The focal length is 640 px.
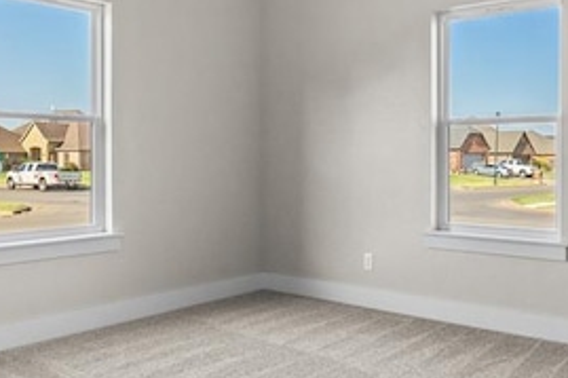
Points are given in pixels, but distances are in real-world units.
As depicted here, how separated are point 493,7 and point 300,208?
84.0 inches

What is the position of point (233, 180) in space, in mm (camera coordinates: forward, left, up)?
(5212, 373, 72)

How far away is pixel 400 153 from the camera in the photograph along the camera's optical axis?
4.52 metres

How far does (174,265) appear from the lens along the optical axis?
4.83 meters

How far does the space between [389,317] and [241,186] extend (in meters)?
1.65

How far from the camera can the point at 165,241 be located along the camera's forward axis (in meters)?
4.77

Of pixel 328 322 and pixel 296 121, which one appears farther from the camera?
pixel 296 121

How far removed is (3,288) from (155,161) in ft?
4.13

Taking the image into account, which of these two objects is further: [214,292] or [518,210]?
[214,292]

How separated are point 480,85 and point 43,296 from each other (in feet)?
10.1

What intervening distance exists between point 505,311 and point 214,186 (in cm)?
237

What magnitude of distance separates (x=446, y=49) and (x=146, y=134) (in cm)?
217

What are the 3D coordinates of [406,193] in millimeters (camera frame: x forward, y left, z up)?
(4475, -883, -28)

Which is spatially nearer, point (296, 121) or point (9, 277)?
point (9, 277)

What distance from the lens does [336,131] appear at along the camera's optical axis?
4.88m

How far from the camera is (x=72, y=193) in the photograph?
444 centimetres

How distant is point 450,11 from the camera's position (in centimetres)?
422

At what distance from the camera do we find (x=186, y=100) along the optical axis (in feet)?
15.9

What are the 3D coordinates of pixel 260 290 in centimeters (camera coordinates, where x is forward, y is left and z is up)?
(537, 16, -83)

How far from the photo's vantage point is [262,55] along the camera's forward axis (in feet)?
17.6

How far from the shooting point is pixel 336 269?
4916 millimetres
